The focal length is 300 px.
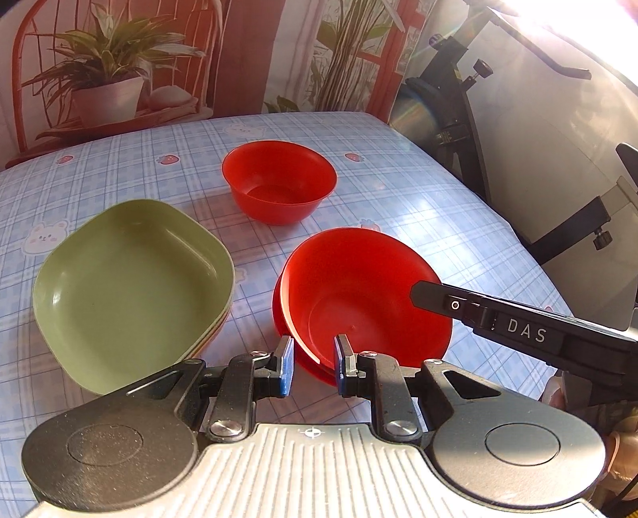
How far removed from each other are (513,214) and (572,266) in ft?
0.86

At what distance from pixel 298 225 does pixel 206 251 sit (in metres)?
0.12

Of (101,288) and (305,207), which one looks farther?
(305,207)

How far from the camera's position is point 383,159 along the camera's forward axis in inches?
17.06

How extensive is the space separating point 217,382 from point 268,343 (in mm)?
126

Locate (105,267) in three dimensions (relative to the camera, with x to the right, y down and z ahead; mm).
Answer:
(-164, -2, 195)

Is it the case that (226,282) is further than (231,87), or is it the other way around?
(231,87)

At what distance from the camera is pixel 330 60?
0.52 meters

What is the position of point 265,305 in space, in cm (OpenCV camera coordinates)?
(-3.8, 2.8, 23.3)

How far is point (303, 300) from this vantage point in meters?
0.20

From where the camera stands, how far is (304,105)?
1.971 ft

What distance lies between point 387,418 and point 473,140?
0.78m

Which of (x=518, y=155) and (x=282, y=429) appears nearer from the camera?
(x=282, y=429)

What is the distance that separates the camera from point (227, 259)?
191mm

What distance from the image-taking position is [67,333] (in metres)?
0.15

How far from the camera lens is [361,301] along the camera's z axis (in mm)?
221

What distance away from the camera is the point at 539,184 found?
2.243 ft

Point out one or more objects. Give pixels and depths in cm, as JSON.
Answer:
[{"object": "green plate", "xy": [132, 287], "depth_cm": 19.8}]
